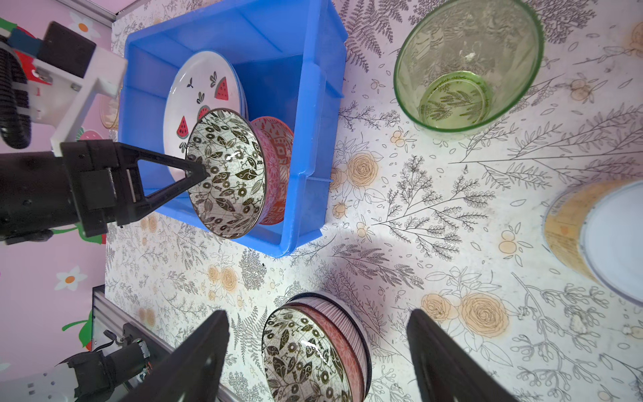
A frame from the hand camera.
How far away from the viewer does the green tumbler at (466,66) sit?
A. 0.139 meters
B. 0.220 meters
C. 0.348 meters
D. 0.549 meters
B.
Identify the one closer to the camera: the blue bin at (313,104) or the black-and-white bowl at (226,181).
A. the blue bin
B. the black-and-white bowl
A.
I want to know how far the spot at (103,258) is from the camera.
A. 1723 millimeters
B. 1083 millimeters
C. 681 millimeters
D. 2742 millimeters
C.
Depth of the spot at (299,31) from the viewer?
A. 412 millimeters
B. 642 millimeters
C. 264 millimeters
C.
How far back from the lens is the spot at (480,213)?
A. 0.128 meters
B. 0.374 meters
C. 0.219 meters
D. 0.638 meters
C.
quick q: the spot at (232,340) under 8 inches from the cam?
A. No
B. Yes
A.
